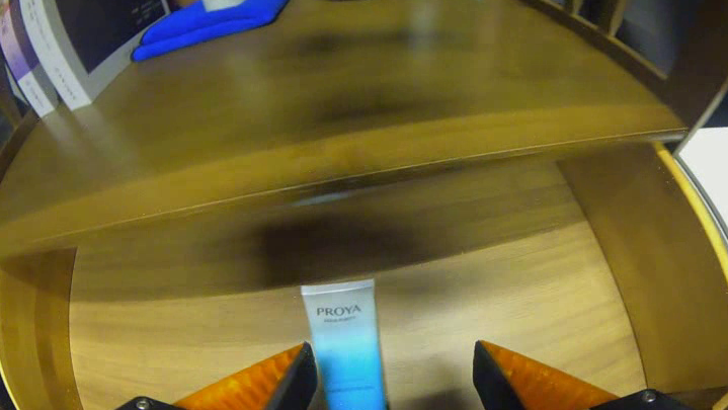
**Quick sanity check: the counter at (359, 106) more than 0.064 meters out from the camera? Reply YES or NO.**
YES

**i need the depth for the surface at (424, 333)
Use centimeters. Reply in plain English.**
The surface at (424, 333) is at a depth of 19.7 centimeters.

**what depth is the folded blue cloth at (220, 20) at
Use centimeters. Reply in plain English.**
From the lens, the folded blue cloth at (220, 20) is about 21.8 centimeters away.

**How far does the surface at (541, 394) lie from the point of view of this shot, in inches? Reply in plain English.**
The z-distance from the camera to the surface at (541, 394) is 3.3 inches.

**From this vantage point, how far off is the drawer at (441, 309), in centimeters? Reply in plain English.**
The z-distance from the camera to the drawer at (441, 309) is 20.4 centimeters.

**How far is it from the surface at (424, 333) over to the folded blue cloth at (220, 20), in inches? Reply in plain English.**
The distance from the surface at (424, 333) to the folded blue cloth at (220, 20) is 12.5 inches.

